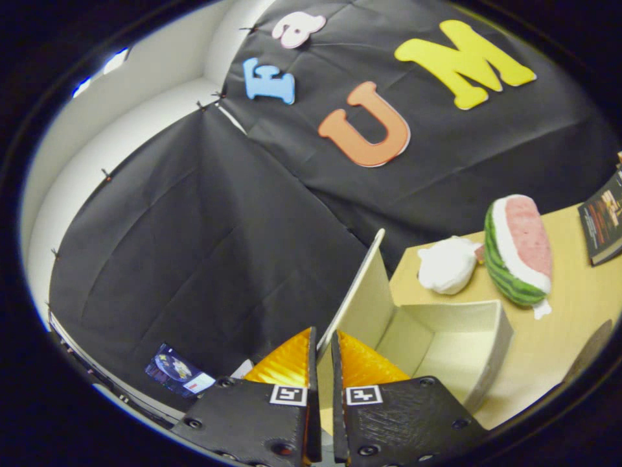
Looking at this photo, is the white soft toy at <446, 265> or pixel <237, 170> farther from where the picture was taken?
pixel <237, 170>
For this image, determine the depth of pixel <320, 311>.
94.0 centimetres
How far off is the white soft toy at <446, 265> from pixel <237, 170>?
97.8 centimetres
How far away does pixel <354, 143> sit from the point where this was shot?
73.2 centimetres
